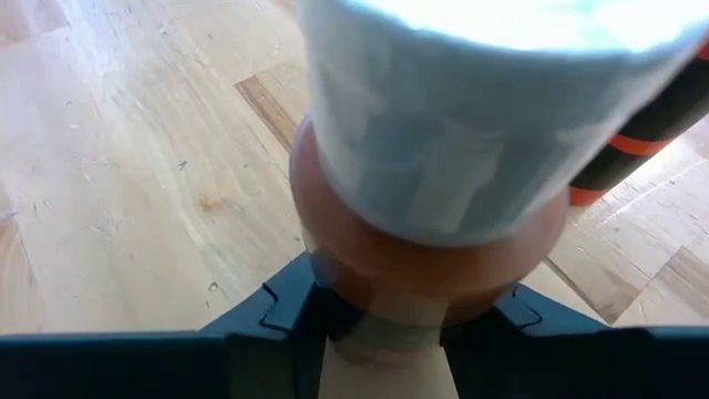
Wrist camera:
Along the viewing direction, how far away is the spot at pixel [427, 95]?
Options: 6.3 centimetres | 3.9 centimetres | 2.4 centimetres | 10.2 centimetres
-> 3.9 centimetres
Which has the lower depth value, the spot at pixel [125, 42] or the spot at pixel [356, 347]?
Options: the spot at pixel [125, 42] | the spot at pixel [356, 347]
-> the spot at pixel [356, 347]
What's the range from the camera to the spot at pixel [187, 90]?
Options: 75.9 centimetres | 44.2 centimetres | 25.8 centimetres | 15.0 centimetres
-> 15.0 centimetres
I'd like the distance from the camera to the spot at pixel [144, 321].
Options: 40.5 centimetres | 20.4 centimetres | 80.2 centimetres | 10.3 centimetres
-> 10.3 centimetres
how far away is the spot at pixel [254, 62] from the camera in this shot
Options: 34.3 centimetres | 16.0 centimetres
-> 16.0 centimetres
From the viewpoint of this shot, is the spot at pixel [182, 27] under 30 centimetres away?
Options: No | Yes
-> Yes
